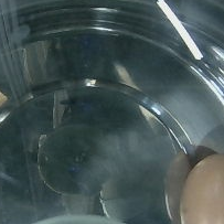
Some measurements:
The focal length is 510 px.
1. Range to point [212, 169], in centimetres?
approx. 27.2 cm
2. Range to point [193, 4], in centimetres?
approx. 21.1 cm
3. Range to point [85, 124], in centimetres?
approx. 30.0 cm
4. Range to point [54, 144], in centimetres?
approx. 30.0 cm
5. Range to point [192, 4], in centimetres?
approx. 21.1 cm
